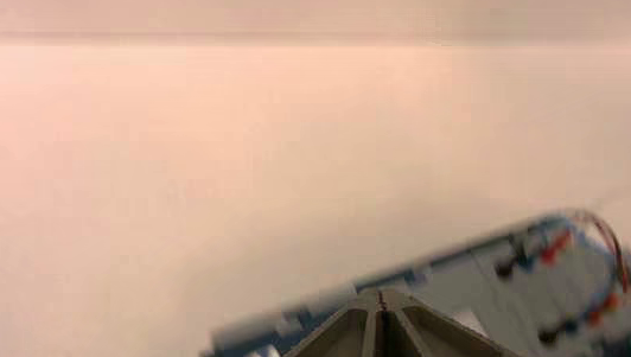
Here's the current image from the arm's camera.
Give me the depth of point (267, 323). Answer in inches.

12.7 inches

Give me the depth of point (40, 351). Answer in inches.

14.6 inches

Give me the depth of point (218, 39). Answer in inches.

24.4 inches

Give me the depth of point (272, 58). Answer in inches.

24.3 inches

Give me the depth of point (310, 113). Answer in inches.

22.6 inches

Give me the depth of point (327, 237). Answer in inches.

18.7 inches

